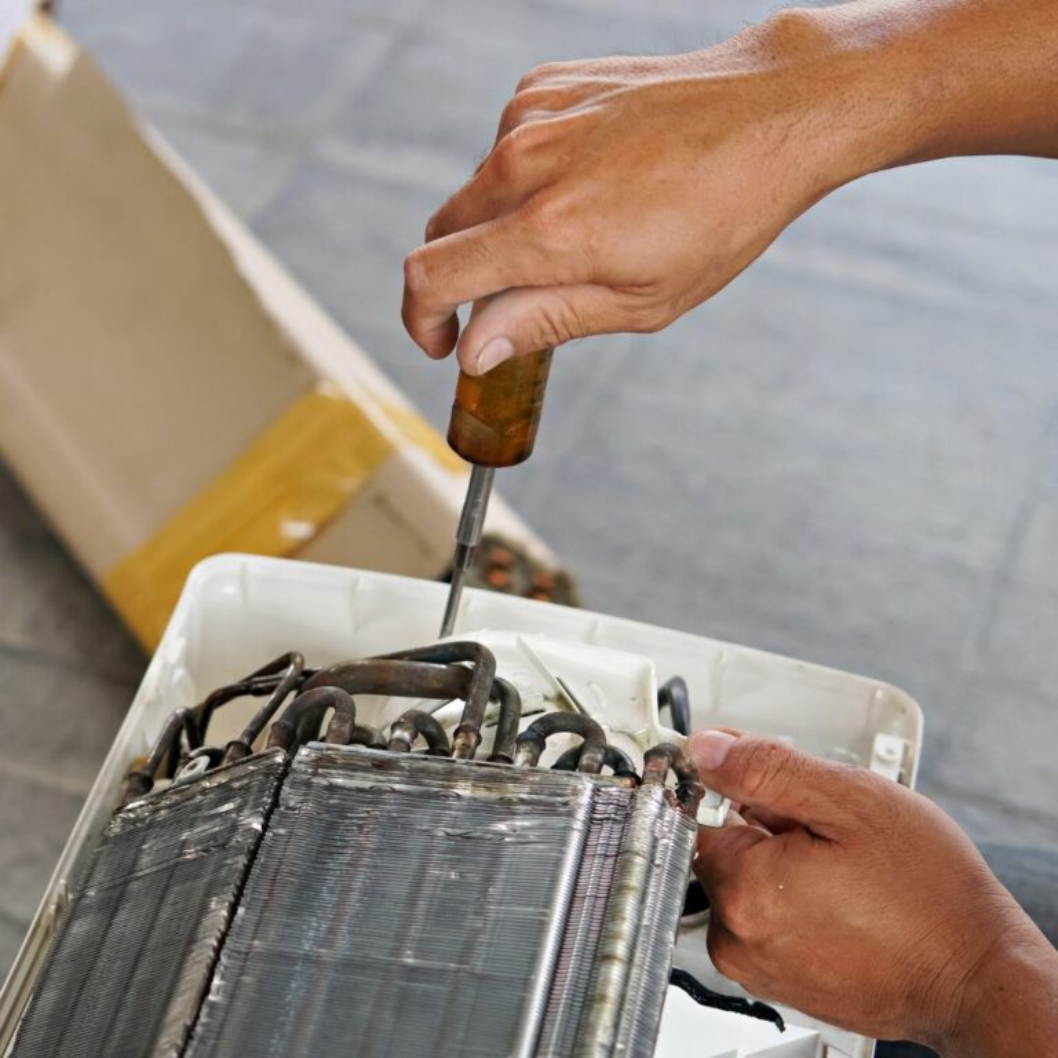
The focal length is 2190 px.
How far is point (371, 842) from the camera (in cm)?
67.4
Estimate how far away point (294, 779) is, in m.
0.69
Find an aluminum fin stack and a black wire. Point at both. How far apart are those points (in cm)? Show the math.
Aluminum fin stack: pixel (376, 879), depth ≈ 66.7 cm
Black wire: pixel (725, 1000), depth ≈ 75.4 cm
Difference in the image plane ≈ 12.7 cm
Depth difference = 75.4 - 66.7 = 8.7 cm
Total distance = √(difference in the image plane² + depth difference²) = √(12.7² + 8.7²) = 15.4 cm
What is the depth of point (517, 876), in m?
0.66
